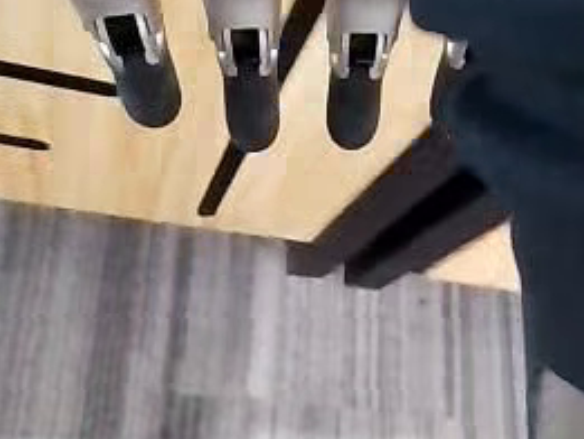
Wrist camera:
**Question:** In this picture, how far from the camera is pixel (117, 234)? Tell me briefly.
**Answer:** Approximately 65.8 cm.

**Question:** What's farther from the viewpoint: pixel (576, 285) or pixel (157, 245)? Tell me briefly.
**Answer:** Pixel (157, 245) is farther.

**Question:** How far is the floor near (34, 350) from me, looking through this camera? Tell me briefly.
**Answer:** It's about 59.5 cm away.

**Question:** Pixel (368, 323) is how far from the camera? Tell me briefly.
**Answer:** Looks like 69.5 cm.

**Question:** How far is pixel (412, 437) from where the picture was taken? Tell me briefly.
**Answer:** 65.7 cm from the camera.

